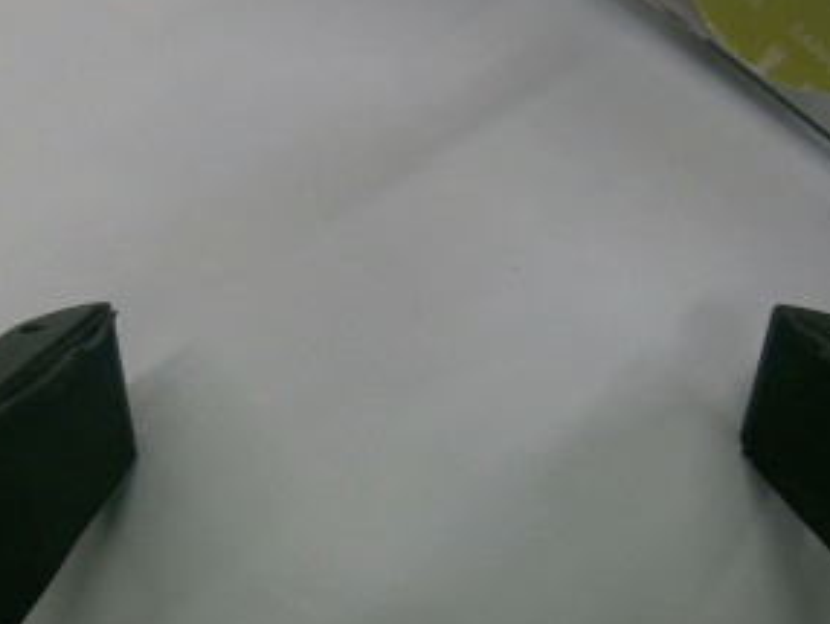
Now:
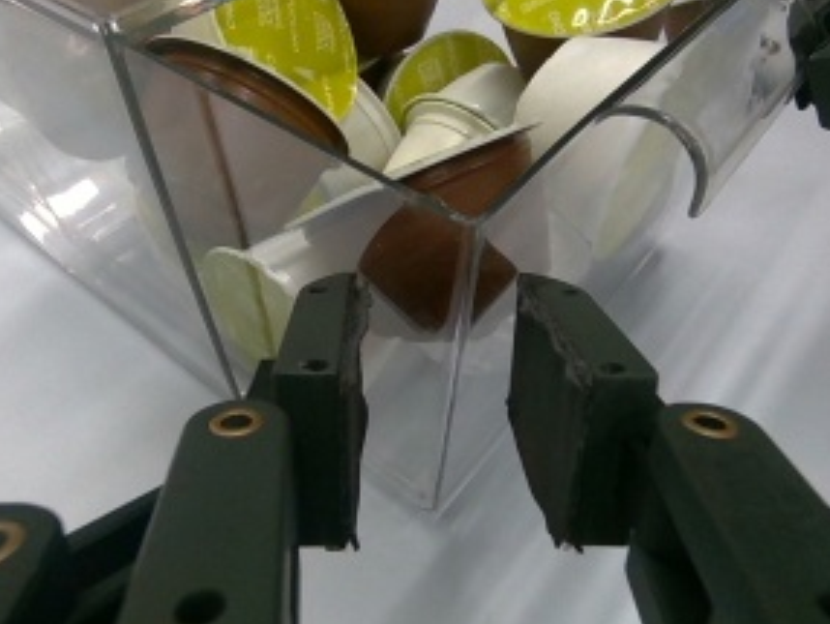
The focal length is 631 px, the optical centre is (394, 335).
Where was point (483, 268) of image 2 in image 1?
moved
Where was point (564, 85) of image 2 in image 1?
out of view
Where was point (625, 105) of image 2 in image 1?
out of view
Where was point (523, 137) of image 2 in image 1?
out of view
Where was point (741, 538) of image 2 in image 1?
on the gripper
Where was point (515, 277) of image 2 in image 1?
moved
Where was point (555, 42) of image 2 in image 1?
out of view
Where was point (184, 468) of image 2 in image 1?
on the gripper
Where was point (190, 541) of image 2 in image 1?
on the gripper
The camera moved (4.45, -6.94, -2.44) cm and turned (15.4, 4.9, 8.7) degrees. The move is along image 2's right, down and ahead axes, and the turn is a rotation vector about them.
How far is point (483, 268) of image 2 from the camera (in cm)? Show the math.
Match in image 1: it moved, so can't triangulate
Estimated depth ~ 8.8 cm
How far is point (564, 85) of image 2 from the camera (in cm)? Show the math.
Match in image 1: out of view, so can't triangulate
Estimated depth ~ 13.9 cm
